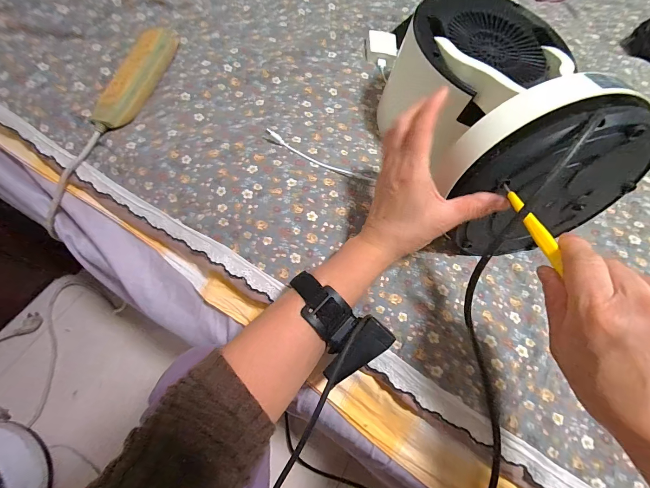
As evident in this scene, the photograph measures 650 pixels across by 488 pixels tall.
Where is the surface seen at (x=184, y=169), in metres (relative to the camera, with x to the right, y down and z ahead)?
(-0.172, -0.092, 0.383)

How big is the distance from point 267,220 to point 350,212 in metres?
0.10

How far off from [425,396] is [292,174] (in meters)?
0.28

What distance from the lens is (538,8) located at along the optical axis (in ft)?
2.00

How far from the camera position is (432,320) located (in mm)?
331

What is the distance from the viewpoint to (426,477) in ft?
1.14

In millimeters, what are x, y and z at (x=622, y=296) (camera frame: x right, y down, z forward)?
(168, 30, 179)

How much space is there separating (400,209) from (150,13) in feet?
1.70

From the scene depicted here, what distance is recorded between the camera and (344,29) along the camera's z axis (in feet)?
1.68

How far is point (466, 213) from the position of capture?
0.27 metres

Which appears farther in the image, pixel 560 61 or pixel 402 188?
pixel 560 61

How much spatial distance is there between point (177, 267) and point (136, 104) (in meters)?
0.23

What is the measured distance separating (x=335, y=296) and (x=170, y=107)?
0.35m

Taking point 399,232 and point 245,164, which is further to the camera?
point 245,164

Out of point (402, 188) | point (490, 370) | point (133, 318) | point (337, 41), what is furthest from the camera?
point (133, 318)

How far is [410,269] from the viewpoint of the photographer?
1.176ft

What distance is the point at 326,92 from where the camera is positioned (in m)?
0.45

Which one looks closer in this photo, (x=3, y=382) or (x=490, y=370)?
(x=490, y=370)

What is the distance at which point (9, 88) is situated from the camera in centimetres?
40.6

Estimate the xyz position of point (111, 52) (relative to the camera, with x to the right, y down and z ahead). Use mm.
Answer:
(-313, -282, 457)

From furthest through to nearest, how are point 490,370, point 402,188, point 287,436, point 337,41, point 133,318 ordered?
1. point 133,318
2. point 287,436
3. point 337,41
4. point 490,370
5. point 402,188

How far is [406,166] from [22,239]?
915mm

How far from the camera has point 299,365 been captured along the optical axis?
274mm
